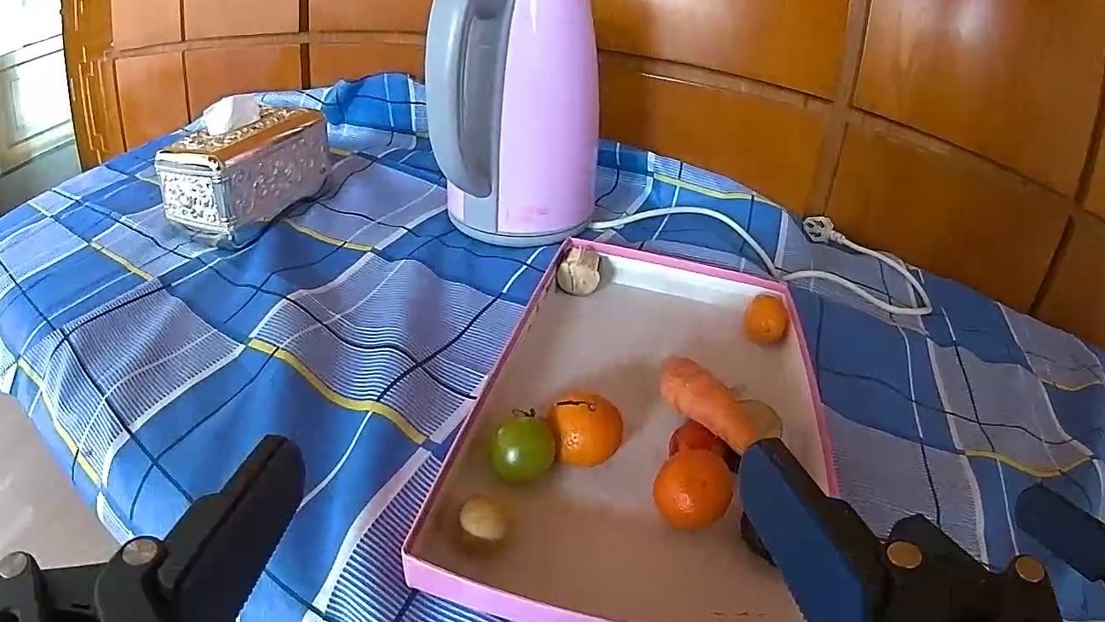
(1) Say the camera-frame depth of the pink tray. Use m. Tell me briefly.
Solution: Roughly 0.210 meters.
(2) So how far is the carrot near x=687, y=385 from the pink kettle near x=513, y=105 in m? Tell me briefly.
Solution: Best guess: 0.255 meters.
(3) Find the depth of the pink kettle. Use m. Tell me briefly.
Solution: Roughly 0.400 meters from the viewpoint.
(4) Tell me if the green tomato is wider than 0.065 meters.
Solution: nope
